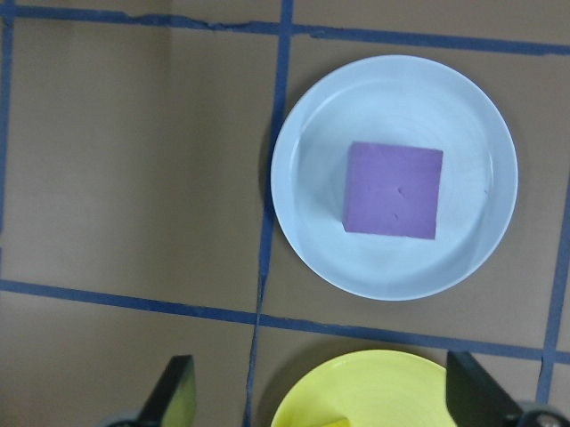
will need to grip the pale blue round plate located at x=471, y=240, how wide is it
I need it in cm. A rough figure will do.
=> 19 centimeters
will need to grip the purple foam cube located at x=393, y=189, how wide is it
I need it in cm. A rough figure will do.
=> 6 centimeters
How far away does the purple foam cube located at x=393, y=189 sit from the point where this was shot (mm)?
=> 272 millimeters
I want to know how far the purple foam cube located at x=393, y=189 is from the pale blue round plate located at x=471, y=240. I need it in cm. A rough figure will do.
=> 10 centimeters
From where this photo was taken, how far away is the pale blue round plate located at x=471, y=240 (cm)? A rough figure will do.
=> 33 centimeters
